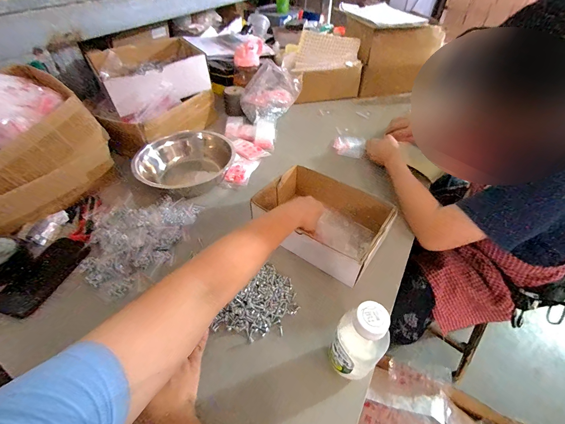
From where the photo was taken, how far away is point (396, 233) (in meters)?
0.592

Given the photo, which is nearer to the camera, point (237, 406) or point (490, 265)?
point (237, 406)

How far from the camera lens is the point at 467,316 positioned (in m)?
0.758

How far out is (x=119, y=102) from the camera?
733 mm

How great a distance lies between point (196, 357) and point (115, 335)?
0.174m

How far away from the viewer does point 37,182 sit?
572 millimetres

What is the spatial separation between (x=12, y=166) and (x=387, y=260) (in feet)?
2.493

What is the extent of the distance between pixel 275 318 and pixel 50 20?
3.079 feet

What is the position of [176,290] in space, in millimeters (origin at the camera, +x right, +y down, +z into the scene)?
(-121, 89, 314)

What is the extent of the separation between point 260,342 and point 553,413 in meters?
1.456

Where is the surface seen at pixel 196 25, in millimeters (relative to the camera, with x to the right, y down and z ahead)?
(-390, -851, 1259)

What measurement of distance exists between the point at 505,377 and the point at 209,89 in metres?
1.732

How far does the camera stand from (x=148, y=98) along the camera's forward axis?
745mm

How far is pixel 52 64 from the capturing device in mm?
780

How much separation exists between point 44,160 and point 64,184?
6.7cm

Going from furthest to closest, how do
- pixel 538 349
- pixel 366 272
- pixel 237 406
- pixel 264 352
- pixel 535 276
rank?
pixel 538 349 > pixel 535 276 > pixel 366 272 > pixel 264 352 > pixel 237 406

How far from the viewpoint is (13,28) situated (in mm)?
665

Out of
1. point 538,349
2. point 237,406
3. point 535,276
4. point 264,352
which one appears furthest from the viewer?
point 538,349

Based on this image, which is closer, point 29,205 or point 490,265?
point 29,205

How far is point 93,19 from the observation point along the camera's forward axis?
799 millimetres

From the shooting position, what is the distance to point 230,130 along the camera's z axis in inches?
36.05

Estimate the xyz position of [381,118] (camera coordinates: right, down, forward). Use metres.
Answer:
(0.380, -0.357, 1.058)
